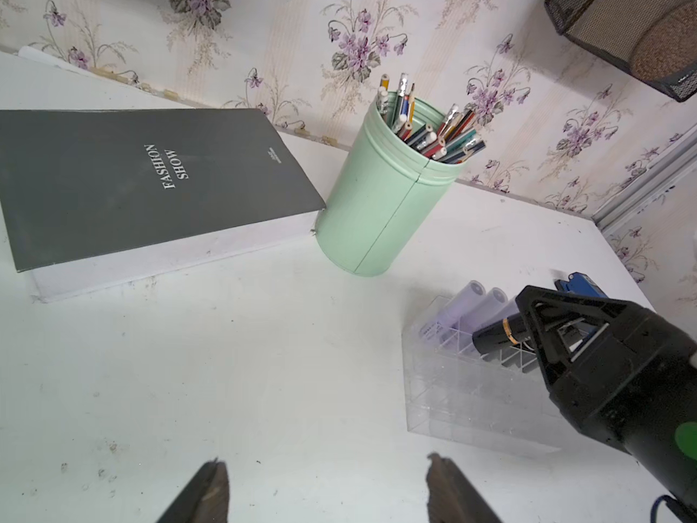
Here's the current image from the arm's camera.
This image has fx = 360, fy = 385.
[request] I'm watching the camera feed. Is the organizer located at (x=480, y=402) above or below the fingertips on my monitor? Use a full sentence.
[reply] In the picture, the organizer located at (x=480, y=402) is above the fingertips.
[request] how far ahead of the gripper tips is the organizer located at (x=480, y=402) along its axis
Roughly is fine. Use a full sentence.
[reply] The remaining forward travel before the fingers are even with the organizer located at (x=480, y=402) is 21 centimeters.
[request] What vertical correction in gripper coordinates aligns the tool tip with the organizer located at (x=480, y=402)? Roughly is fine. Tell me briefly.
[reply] Move 19 centimeters down.
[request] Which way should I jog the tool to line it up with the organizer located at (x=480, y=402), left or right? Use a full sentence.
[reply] With respect to the fingers, the organizer located at (x=480, y=402) is located on the right.
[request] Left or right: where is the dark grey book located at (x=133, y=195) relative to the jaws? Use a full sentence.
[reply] To reach the dark grey book located at (x=133, y=195), the hand has to go left.
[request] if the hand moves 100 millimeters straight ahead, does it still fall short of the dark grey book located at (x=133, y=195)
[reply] Yes.
